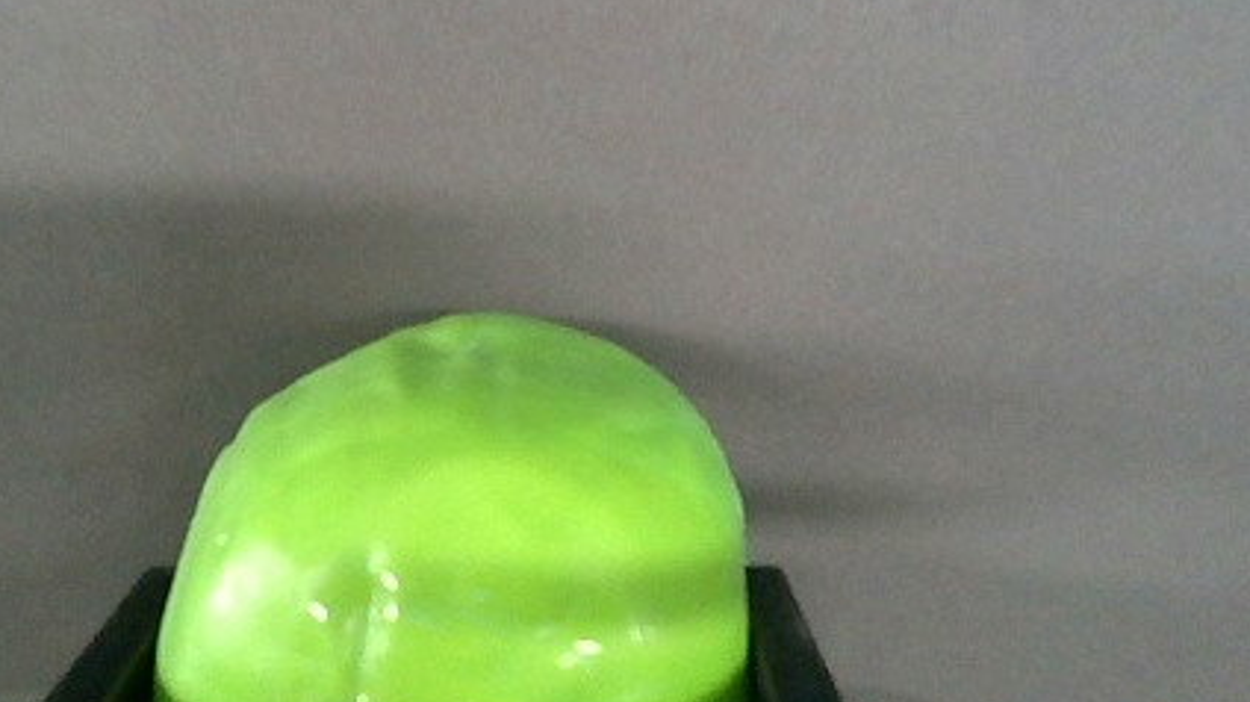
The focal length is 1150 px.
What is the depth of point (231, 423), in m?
0.179
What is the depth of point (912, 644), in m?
0.188
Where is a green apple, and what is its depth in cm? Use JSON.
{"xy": [458, 620], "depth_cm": 11.8}
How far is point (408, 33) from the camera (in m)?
0.169
